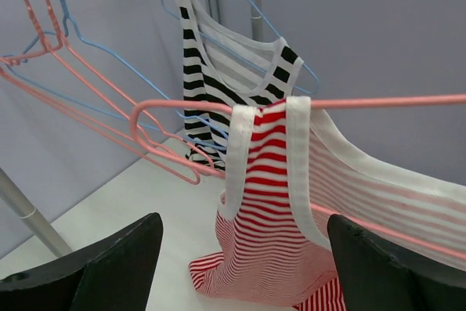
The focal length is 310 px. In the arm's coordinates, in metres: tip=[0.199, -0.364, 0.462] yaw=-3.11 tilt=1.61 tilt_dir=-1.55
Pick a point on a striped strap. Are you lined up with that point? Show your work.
Striped strap: pixel (262, 150)
Spot straight below the gripper: below the image
Offset right in the image ≈ 0.008 m
Offset up in the image ≈ 0.036 m
Image right, in the arm's axes = (cos(yaw), sin(yaw)) = (cos(-3.11), sin(-3.11)) = (-1.000, -0.032)
Image up, in the arm's axes = (-sin(yaw), cos(yaw)) = (0.032, -1.000)
Move = offset right × image right + offset up × image up = 0.008 × (-1.000, -0.032) + 0.036 × (0.032, -1.000) = (-0.007, -0.036) m
New position = tip + move = (0.199, -0.364) + (-0.007, -0.036) = (0.192, -0.400) m
Length of the move = √((-0.007)² + (-0.036)²) = 0.037 m
Lined up (within 0.02 m)? 0.037 ≥ 0.02, so no
